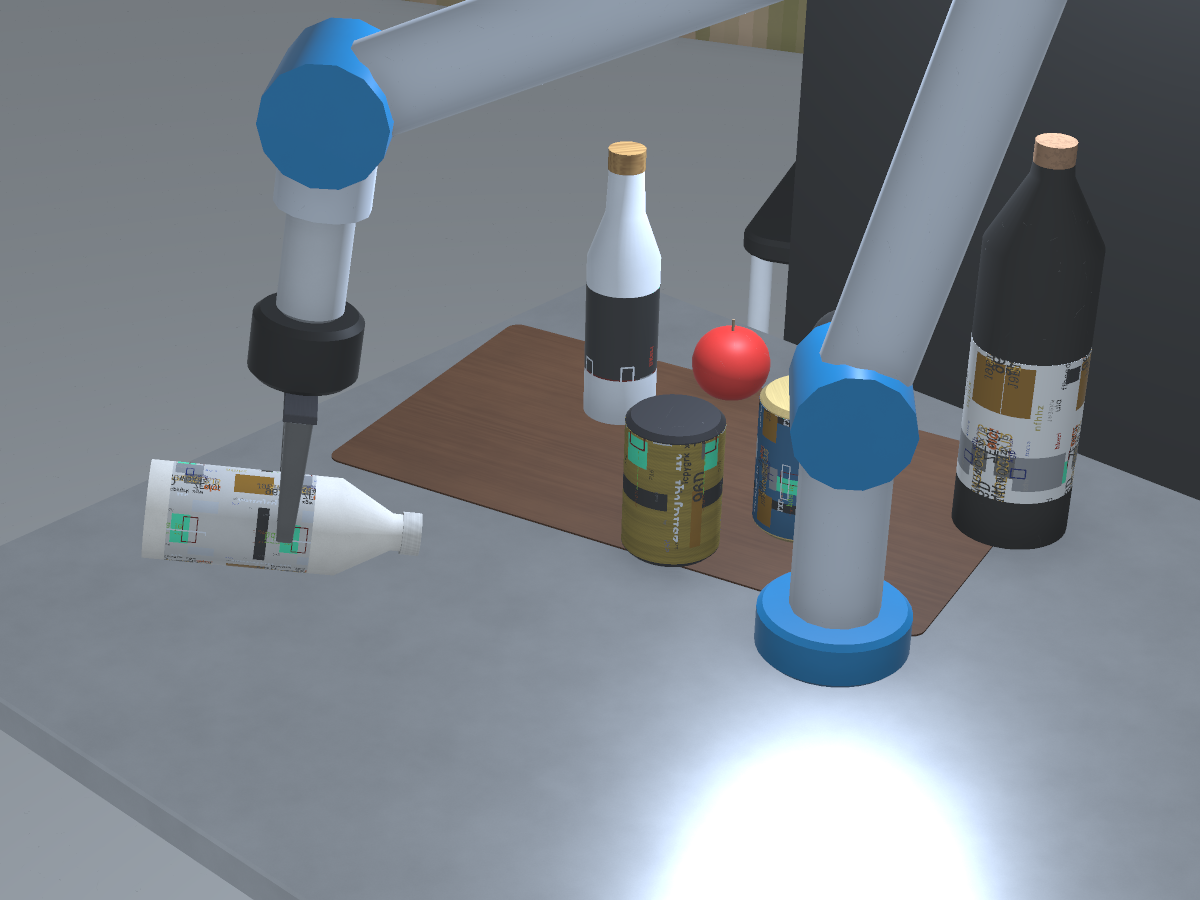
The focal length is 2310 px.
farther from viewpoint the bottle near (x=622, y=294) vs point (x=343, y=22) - The bottle near (x=622, y=294)
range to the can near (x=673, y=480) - 1.67 metres
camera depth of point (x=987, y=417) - 1.70 metres
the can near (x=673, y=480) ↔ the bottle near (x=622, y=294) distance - 0.23 metres
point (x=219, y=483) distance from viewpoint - 1.57 metres
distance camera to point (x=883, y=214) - 1.45 metres
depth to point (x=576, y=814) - 1.45 metres
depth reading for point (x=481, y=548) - 1.73 metres
